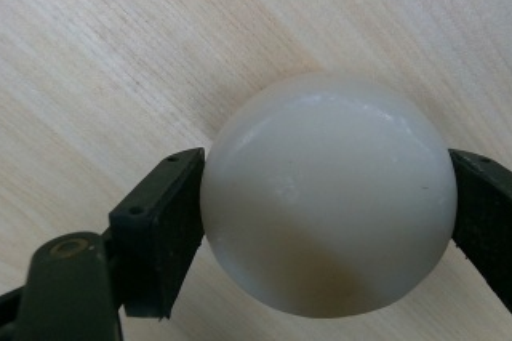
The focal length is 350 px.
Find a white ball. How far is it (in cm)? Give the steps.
Location: (328, 192)
Endpoints: (202, 195), (455, 195)
Size in the image = 455 - 202 = 253 px
Real size ≈ 6.0 cm
Distance = focal length × real size / size in the image = 350 × 6.0 / 253 = 8.3 cm
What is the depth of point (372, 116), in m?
0.075
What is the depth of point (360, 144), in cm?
7.5
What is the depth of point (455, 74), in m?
0.112
